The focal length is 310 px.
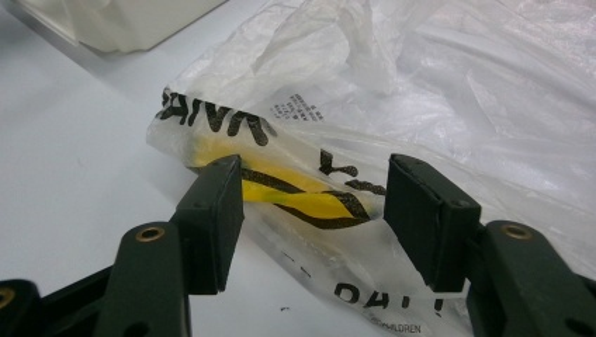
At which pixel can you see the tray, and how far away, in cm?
(128, 21), 27.6 cm

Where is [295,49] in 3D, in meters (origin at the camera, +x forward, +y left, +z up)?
(0.228, 0.001, 0.089)

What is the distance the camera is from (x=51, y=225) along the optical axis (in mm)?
201

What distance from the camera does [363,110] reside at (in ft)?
0.729

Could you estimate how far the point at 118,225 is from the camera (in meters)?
0.195

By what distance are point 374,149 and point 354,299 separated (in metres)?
0.073

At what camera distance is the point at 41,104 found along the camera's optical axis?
27.7cm

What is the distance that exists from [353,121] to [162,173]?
14.0 cm

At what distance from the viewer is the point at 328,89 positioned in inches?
9.19

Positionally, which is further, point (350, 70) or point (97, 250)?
point (350, 70)

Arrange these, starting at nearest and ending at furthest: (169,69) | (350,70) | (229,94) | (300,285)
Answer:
(300,285), (229,94), (350,70), (169,69)

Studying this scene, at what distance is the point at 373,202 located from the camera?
13.4 cm

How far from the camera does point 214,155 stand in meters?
0.152

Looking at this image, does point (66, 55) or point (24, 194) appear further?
point (66, 55)

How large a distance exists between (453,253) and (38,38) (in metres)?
0.462

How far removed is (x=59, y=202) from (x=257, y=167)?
0.529 ft

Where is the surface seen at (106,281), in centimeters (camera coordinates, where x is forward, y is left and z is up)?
(6.6, 4.2, -2.5)

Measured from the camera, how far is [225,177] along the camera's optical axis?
8.7 centimetres
